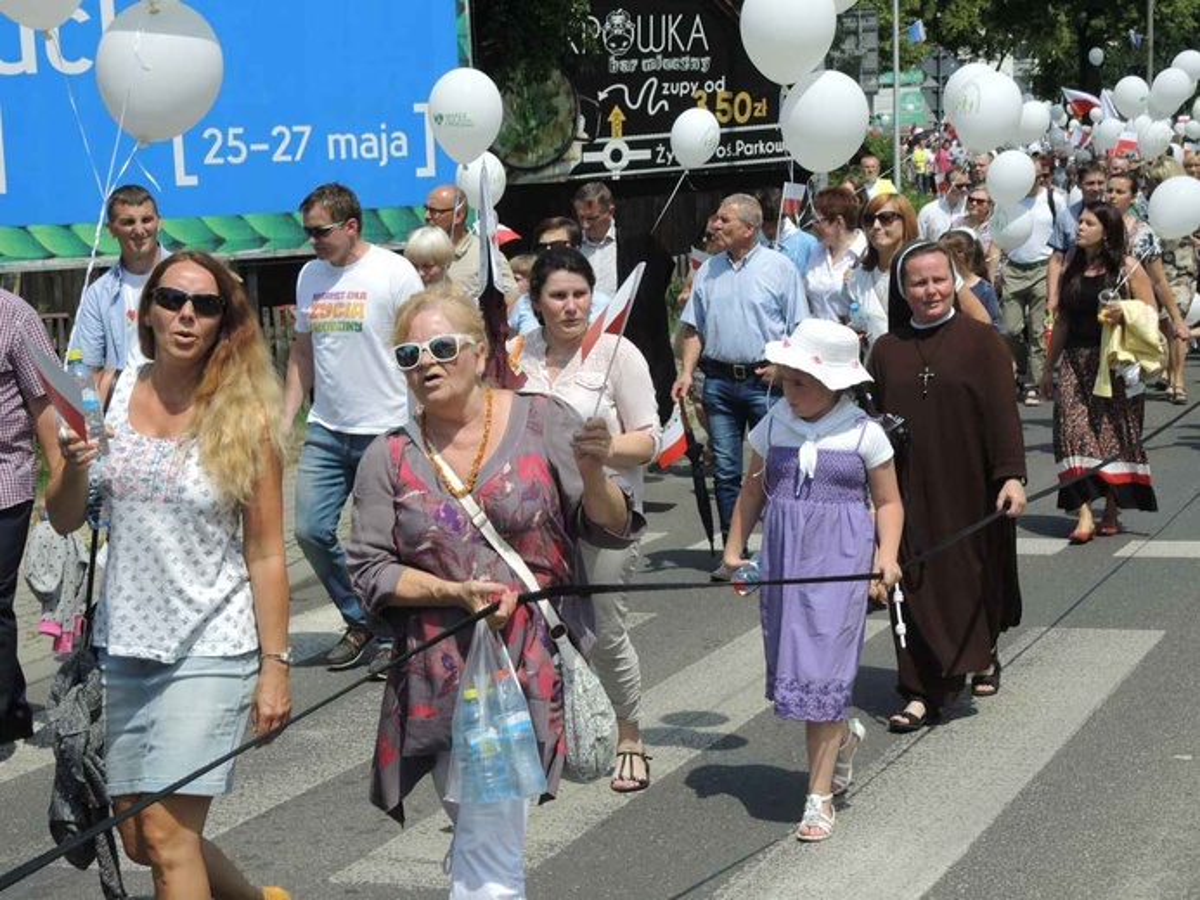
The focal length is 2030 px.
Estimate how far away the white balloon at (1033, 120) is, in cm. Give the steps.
Opposite edges: (1035, 99), (1026, 146)
Real size ≈ 39.4 cm
Apparent size = √((1035 - 1026)² + (146 - 99)²) = 48 px
Distance = focal length × real size / apparent size = 2030 × 39.4 / 48 = 1666.3 cm
